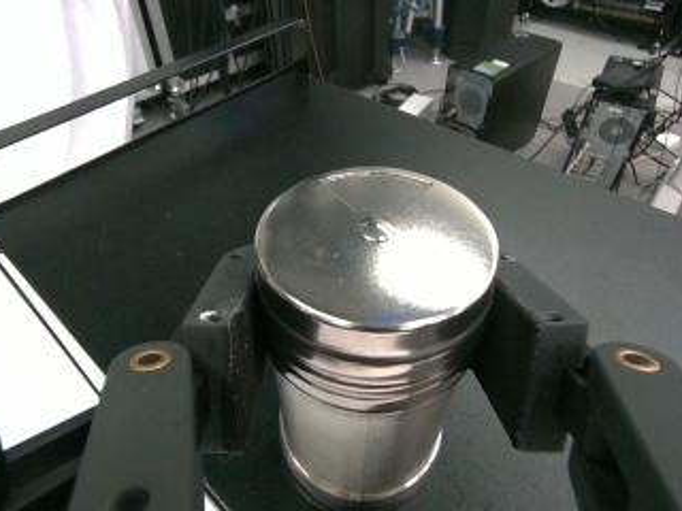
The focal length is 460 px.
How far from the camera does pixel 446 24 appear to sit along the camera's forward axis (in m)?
2.156

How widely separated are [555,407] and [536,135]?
1.921 meters

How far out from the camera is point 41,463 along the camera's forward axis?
5.8 centimetres

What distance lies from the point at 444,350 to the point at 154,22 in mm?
1985

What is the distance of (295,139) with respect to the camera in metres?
0.246

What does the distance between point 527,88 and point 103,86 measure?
4.659ft

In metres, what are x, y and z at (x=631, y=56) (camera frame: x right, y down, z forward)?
(1.407, -0.967, 2.289)

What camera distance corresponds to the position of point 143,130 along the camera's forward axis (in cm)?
180.9

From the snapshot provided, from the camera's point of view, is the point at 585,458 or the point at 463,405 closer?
the point at 585,458

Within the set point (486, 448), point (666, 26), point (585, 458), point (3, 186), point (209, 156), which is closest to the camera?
point (585, 458)

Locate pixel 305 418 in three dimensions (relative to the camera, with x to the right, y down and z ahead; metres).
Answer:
(-0.006, 0.027, 0.077)

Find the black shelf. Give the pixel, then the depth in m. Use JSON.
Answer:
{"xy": [135, 203], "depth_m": 0.210}

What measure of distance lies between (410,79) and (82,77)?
135.4 centimetres

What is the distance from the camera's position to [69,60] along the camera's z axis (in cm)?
145.5

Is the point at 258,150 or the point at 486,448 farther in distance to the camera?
the point at 258,150

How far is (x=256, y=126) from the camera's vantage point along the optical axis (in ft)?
0.839

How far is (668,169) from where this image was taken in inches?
62.27

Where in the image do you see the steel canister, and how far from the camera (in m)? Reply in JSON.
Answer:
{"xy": [376, 320], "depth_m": 0.057}

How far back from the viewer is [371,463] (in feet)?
0.263
